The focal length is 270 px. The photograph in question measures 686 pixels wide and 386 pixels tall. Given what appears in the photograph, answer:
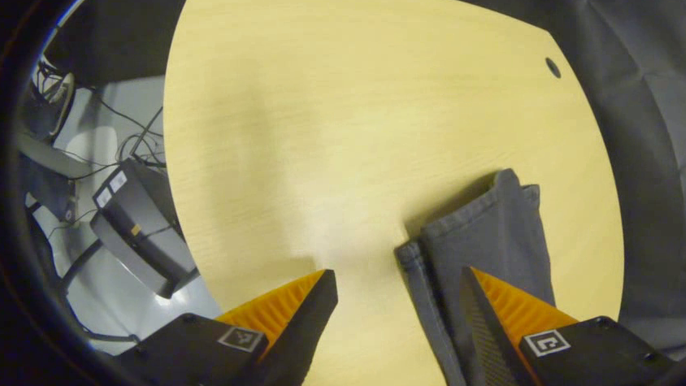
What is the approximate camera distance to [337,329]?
194 mm

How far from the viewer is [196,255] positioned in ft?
0.57

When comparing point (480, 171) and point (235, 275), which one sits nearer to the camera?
point (235, 275)

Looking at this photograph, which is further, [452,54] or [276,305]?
[452,54]

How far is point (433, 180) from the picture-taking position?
232 mm

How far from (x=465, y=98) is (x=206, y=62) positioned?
280 mm

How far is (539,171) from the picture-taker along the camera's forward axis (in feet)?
0.91

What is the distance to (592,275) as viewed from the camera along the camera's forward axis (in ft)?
0.99

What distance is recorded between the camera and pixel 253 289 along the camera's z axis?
18.2 cm

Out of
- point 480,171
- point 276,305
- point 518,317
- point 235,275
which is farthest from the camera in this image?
point 480,171

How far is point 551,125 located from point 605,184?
0.26 meters

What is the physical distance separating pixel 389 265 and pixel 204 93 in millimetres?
230

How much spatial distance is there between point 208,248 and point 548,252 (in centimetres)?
37.4

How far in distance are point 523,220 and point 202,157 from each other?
31.8 cm

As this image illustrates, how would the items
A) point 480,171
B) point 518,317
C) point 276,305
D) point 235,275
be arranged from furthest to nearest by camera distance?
point 480,171 → point 235,275 → point 276,305 → point 518,317

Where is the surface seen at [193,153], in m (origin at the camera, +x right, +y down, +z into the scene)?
(-0.122, -0.031, 0.181)

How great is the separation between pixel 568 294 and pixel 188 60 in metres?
0.61

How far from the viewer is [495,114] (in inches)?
10.48

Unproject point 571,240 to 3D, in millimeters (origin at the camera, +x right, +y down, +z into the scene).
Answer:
(350, 99, 285)

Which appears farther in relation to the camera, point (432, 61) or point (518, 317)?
point (432, 61)

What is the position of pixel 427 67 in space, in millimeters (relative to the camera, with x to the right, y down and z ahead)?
(90, -159, 248)

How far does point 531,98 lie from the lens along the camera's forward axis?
0.967ft

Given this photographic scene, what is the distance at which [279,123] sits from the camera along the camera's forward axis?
203 mm
